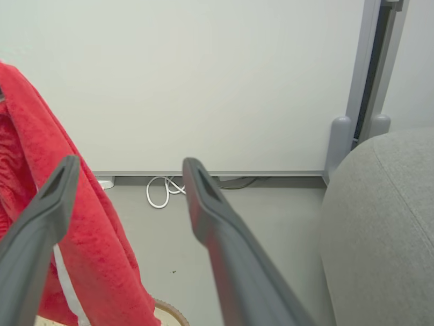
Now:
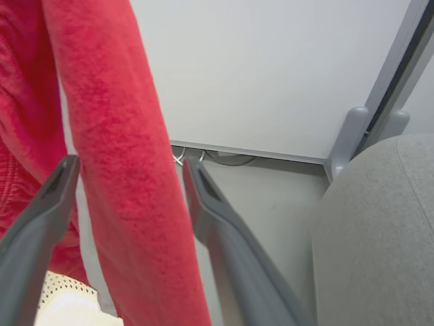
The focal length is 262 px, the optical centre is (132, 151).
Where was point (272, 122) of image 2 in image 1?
[263, 142]
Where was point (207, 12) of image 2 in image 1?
[186, 54]
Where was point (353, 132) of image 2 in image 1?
[341, 141]
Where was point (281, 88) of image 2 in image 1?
[264, 110]
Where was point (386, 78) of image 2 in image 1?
[358, 87]
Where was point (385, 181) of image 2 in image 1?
[367, 178]
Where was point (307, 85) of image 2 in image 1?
[288, 104]
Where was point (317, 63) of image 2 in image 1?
[292, 84]
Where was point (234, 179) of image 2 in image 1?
[238, 201]
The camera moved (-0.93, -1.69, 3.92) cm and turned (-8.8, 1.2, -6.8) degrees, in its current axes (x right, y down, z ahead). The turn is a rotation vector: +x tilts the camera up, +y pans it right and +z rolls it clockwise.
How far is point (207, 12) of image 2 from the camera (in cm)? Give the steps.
Same point in image 1: (186, 54)
Lens distortion: small
With the camera's turn undone = (186, 54) rotated by (8.8, -1.2, 6.8) degrees = (198, 13)
Disparity in x = 198 − 207 = -9 px, too small to triangulate
Depth by eye ≈ 54.8 cm
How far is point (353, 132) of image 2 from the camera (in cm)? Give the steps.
Same point in image 1: (341, 141)
Lens distortion: too large to triangulate
Depth by eye ≈ 60.0 cm
